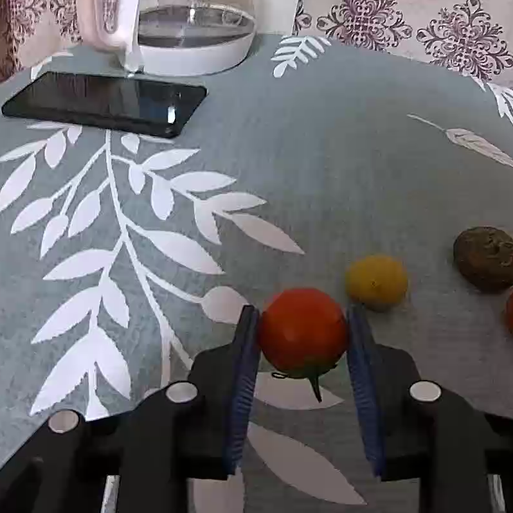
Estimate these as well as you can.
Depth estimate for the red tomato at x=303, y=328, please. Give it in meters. Approx. 0.110 meters.
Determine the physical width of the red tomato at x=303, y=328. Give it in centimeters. Approx. 2.7 centimeters.
